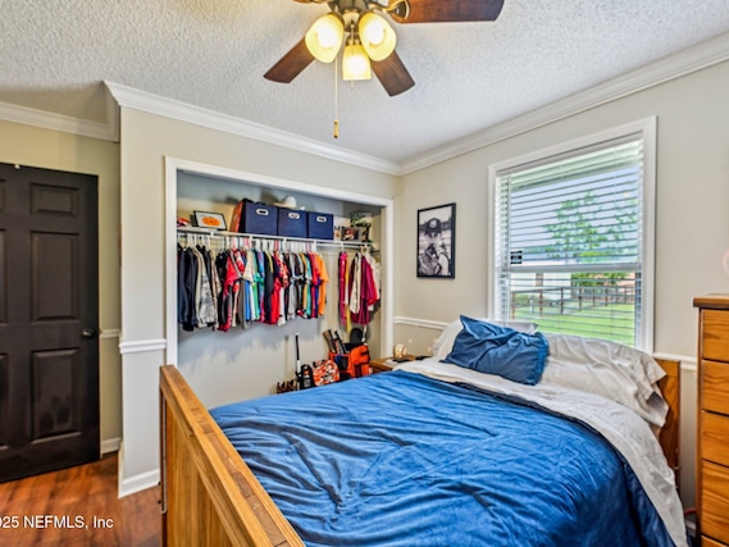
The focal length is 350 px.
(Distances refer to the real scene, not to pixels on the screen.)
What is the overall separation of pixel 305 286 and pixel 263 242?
552mm

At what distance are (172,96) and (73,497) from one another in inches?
105

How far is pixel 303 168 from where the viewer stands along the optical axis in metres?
3.21

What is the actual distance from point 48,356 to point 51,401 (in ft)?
1.09

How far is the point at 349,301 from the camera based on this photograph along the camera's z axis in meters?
3.75

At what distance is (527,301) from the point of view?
8.75ft

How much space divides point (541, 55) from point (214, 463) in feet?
7.69

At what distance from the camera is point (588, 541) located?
1067mm

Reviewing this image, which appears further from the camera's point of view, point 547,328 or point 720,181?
point 547,328

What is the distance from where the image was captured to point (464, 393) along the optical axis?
6.32 ft

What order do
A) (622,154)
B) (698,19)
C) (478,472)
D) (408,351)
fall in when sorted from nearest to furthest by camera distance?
(478,472), (698,19), (622,154), (408,351)

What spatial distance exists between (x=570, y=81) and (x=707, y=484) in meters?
2.20

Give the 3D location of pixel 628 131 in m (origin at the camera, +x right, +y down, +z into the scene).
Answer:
(1.63, -0.87, 2.07)

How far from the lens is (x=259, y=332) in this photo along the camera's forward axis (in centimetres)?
346

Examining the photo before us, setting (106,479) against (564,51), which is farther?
(106,479)

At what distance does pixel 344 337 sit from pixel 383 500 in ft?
9.72

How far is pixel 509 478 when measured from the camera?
3.64ft

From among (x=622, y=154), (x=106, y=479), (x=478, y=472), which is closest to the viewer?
(x=478, y=472)

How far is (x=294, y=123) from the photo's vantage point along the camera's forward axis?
2.84m

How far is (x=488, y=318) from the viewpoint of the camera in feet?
9.38

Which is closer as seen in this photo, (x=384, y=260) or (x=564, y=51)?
(x=564, y=51)

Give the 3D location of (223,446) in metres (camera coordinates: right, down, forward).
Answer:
(-0.37, 0.46, 0.95)

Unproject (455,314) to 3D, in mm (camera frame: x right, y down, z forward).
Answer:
(842, 377, 3175)
